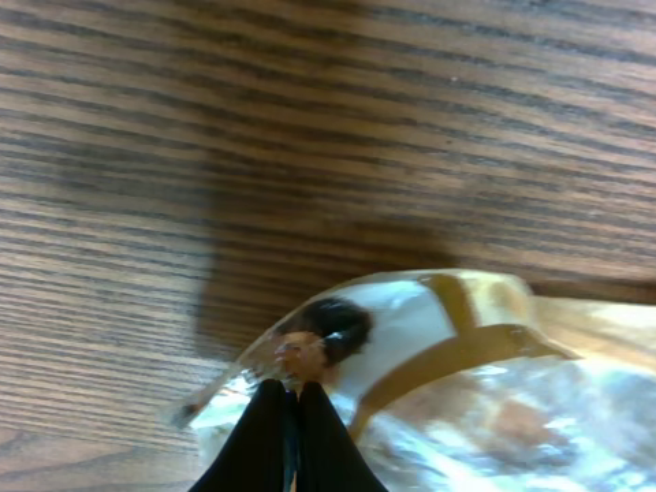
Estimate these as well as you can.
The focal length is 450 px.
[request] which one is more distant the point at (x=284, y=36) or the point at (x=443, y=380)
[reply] the point at (x=443, y=380)
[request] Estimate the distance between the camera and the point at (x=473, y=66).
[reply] roughly 0.071 m
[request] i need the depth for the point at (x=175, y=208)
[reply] roughly 0.083 m
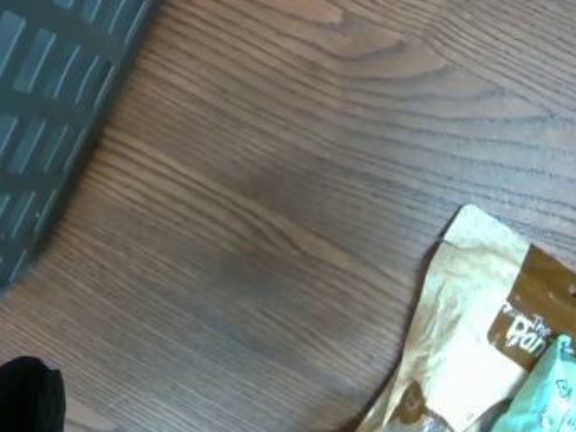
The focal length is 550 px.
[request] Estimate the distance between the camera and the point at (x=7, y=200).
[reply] roughly 0.257 m
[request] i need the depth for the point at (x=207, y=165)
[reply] roughly 0.328 m
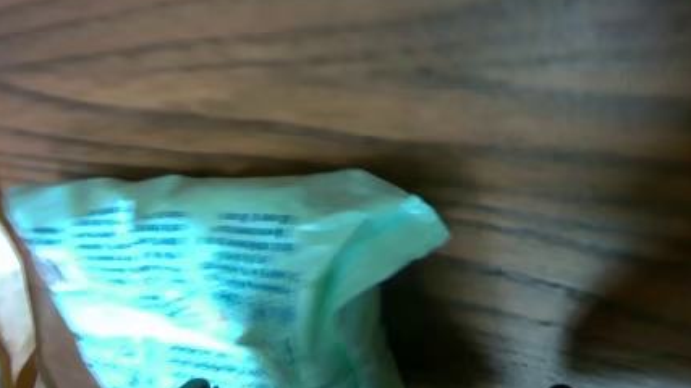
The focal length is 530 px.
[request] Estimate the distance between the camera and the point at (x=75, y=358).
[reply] roughly 0.204 m
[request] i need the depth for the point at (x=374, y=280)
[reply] roughly 0.103 m
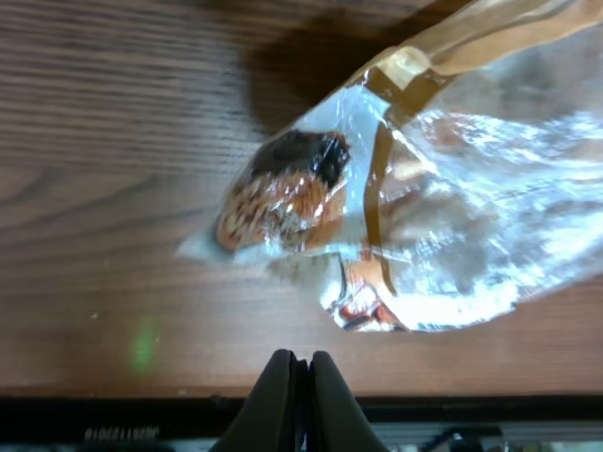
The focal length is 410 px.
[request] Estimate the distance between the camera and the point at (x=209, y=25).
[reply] roughly 0.098 m
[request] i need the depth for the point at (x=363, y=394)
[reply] roughly 0.291 m
